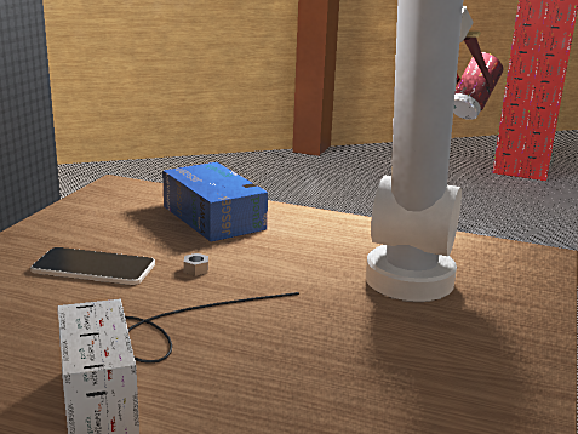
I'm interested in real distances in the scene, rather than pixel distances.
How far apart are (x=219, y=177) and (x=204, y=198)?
94 millimetres

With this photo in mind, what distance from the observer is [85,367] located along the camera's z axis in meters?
0.679

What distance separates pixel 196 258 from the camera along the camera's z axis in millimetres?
1052

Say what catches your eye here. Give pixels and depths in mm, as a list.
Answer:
- nut (195, 264): 1024 mm
- phone (93, 266): 1029 mm
- box (97, 373): 677 mm

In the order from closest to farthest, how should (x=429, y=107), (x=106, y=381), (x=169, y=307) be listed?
(x=106, y=381)
(x=429, y=107)
(x=169, y=307)

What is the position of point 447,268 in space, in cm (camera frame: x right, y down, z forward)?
(20.8, 6.8, 99.9)

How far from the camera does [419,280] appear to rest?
0.968 meters

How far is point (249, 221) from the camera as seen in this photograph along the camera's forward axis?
116.1 centimetres

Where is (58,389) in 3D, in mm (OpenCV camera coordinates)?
(-234, 175, 782)

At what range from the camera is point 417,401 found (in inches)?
30.75

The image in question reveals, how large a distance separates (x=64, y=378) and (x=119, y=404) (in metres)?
0.057

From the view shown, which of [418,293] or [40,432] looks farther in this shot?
[418,293]

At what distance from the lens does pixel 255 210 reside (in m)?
1.160

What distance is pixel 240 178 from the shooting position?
3.975 feet

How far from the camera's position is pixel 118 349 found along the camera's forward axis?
708 millimetres

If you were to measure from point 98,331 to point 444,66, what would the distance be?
1.512 feet

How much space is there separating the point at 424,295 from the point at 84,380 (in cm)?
46.5
